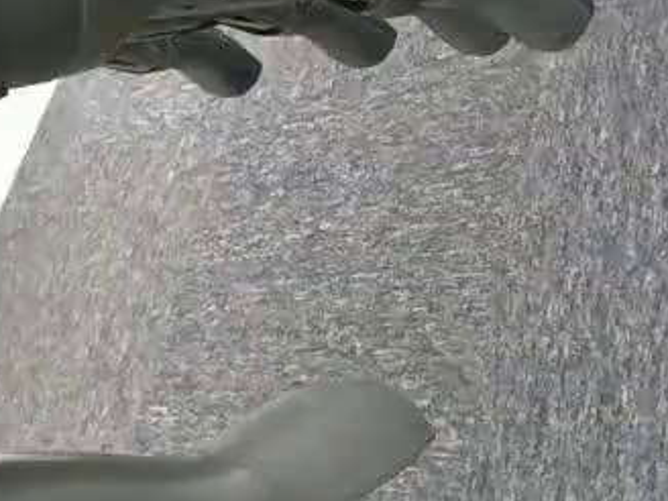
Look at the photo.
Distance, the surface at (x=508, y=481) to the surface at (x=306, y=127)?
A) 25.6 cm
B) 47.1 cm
B)
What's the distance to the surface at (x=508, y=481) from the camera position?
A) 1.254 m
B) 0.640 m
B)
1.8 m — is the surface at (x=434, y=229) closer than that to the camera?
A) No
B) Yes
B)
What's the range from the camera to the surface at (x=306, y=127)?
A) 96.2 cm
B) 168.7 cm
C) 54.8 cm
A)
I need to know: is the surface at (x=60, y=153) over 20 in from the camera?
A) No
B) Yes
B)
